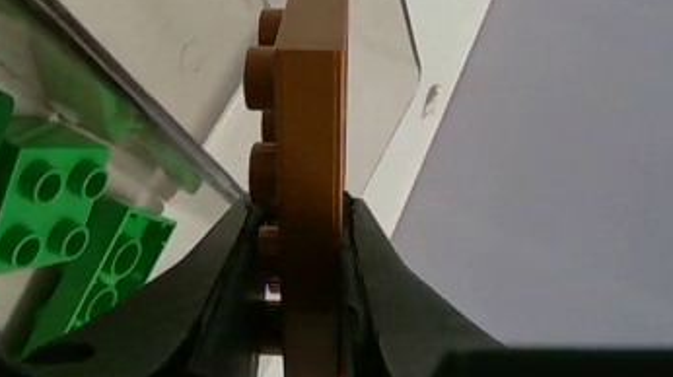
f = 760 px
how much do we shift the wrist sideways to center the fingers on the green brick at (45,179)
=> 6.0 centimetres left
